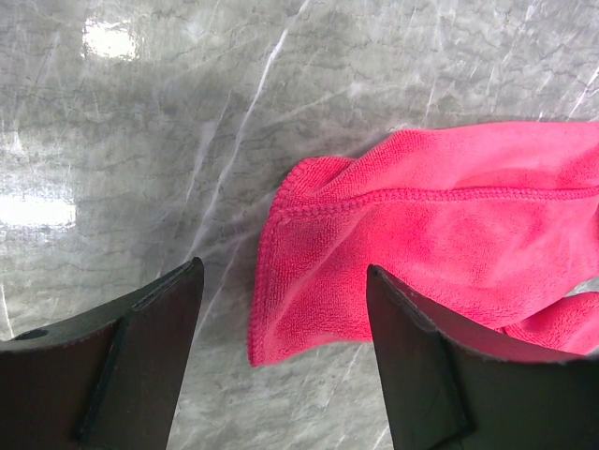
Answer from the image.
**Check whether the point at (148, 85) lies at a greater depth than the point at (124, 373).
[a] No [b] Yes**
b

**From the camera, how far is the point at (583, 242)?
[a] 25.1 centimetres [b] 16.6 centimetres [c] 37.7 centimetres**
a

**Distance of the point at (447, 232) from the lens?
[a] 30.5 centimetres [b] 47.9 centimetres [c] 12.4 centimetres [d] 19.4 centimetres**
d

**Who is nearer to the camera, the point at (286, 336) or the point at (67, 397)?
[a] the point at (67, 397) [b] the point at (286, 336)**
a

